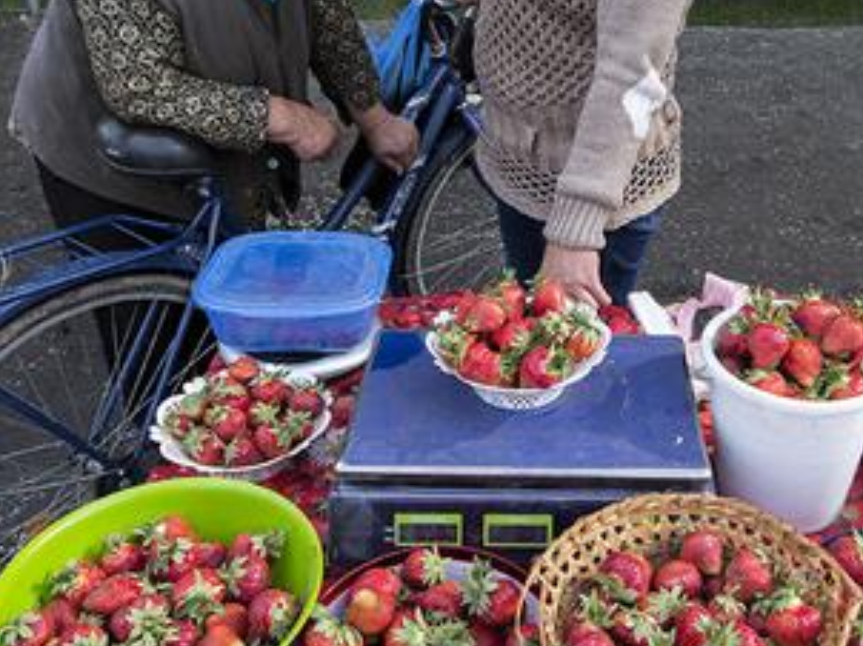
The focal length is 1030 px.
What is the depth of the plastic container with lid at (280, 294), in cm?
202.0
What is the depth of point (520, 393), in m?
1.563
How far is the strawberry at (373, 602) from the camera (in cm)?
133.4
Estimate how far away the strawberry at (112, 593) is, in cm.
134.8
